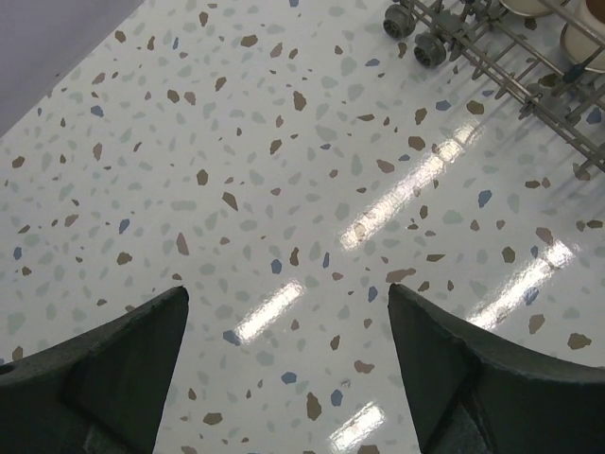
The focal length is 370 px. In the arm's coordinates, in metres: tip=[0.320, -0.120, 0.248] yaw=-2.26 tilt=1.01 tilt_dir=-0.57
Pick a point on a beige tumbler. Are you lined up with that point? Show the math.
Beige tumbler: pixel (579, 46)
Going straight down, the gripper lands at: (342, 288)
Offset right in the image ≈ 0.218 m
Offset up in the image ≈ 0.211 m
Image right, in the arm's axes = (cos(yaw), sin(yaw)) = (cos(-2.26), sin(-2.26)) = (-0.636, -0.772)
Image up, in the arm's axes = (-sin(yaw), cos(yaw)) = (0.772, -0.636)
Move = offset right * image right + offset up * image up = 0.218 * (-0.636, -0.772) + 0.211 * (0.772, -0.636) = (0.024, -0.302) m
Target = tip + move = (0.320, -0.120) + (0.024, -0.302) = (0.344, -0.422) m
Length of the move = sqrt(0.024^2 + (-0.302)^2) = 0.303 m
Lined up (within 0.02 m)? 0.303 >= 0.02, so no
